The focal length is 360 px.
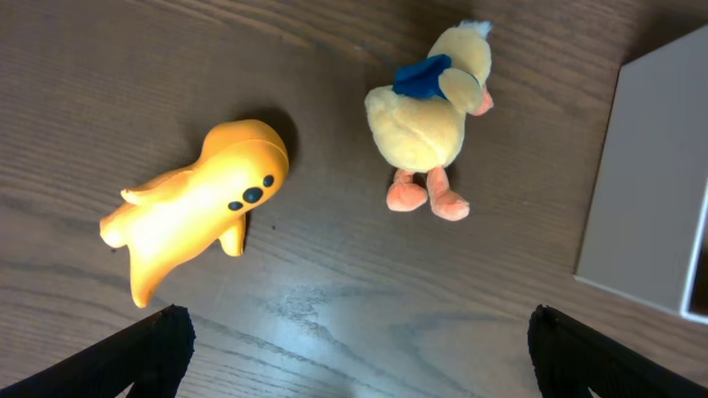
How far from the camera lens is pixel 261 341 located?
30.3 centimetres

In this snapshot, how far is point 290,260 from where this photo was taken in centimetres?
30.3

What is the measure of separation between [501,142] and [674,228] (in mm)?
130

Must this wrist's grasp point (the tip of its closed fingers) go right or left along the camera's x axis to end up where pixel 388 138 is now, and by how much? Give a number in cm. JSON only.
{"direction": "right", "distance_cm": 2.3}

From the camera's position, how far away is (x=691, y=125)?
22.9cm

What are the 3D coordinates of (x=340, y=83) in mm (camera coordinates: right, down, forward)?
(-14, -97, 302)

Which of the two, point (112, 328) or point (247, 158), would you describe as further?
point (112, 328)

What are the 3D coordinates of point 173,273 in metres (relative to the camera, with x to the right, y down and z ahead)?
(-0.155, 0.063, 0.302)

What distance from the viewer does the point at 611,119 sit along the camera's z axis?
30.3 cm

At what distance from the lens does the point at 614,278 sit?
10.51 inches

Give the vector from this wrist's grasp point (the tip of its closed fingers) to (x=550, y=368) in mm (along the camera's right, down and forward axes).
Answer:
(47, 6, -11)

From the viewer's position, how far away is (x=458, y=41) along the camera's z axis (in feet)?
0.830

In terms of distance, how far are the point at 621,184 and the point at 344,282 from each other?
0.766 feet

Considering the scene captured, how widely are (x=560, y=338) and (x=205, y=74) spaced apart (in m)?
0.312

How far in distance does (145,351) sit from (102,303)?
0.287 metres

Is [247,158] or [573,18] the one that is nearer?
[247,158]

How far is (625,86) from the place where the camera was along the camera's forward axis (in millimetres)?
295

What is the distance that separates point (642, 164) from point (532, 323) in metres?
0.243

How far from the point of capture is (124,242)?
9.76 inches

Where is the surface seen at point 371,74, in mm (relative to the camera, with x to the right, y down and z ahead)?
(12, -105, 302)

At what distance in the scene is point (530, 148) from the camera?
0.304 metres

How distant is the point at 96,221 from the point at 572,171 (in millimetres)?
406

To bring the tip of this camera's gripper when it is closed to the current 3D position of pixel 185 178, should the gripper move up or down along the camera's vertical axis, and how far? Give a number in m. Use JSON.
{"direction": "up", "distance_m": 0.048}

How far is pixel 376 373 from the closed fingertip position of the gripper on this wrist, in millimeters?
239

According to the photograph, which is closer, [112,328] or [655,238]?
[655,238]
